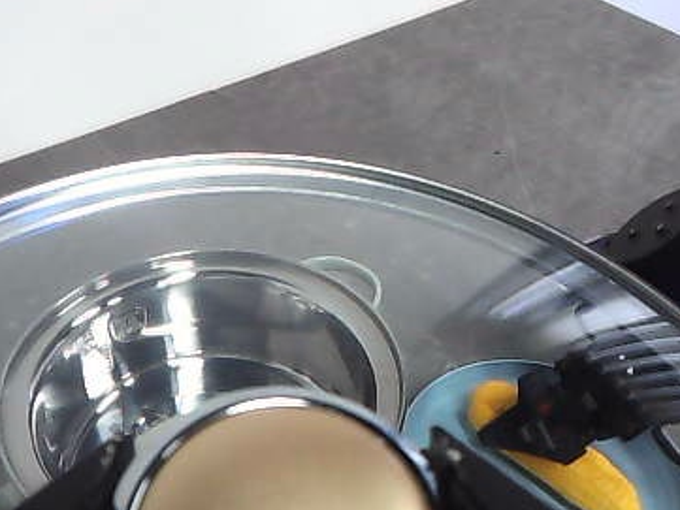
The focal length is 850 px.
Query: Which one is closer up, the surface at 215,36 or the surface at 61,10?
a) the surface at 61,10 b) the surface at 215,36
Result: a) the surface at 61,10
Query: Quick one: depth of the surface at 319,403?
a) 7.1 inches b) 1.6 inches c) 2.7 inches d) 4.4 inches
Result: d) 4.4 inches
Query: Which of these is closer to the viewer: the surface at 292,450 or the surface at 518,25?
a) the surface at 518,25 b) the surface at 292,450
Result: b) the surface at 292,450
Query: What's the length of the vector from the surface at 556,467 to the surface at 292,450?
a) 33.6 inches b) 12.0 inches c) 20.1 inches
Result: c) 20.1 inches
Query: How much distance separates the camera from the surface at 556,467?
a) 10.5 inches b) 49.5 inches c) 4.8 inches d) 22.8 inches
Result: d) 22.8 inches
Query: the depth at the surface at 543,495?
a) 44.9 inches b) 23.8 inches
Result: b) 23.8 inches
Query: Calculate the distance from the surface at 518,25 to the surface at 215,36.
a) 24.1 inches b) 16.4 inches c) 35.3 inches
Result: b) 16.4 inches
Query: Tell me the distance between the surface at 543,495 and the surface at 61,10.
a) 88.2 inches b) 47.5 inches c) 25.5 inches
Result: c) 25.5 inches
